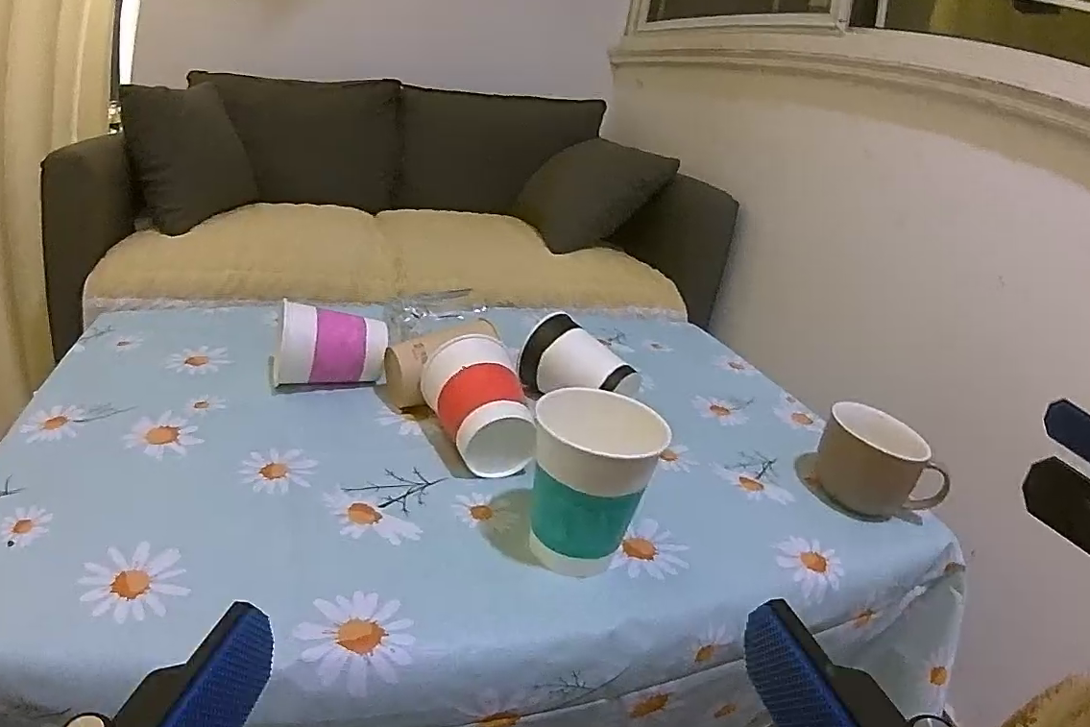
Wedging a spacer between the plain brown cup at pixel (411, 365) and the beige mug, should it be placed just left or right of the beige mug in the image?
Left.
Laying a cloth over one half of the frame, left or right, which half leaves the beige mug covered?
Right.
In a nearest-first ordering of the pink-banded cup at pixel (329, 344) and the green-banded cup at pixel (592, 483) by distance from the camera, would placing the green-banded cup at pixel (592, 483) second be wrong or correct?
Wrong.
Would pushing the plain brown cup at pixel (411, 365) to the right, as seen from the camera, move it toward the black-banded cup at pixel (577, 358)?
Yes.
Turn the image upside down: which of the black-banded cup at pixel (577, 358) or the green-banded cup at pixel (592, 483) would now appear lower?
The black-banded cup.
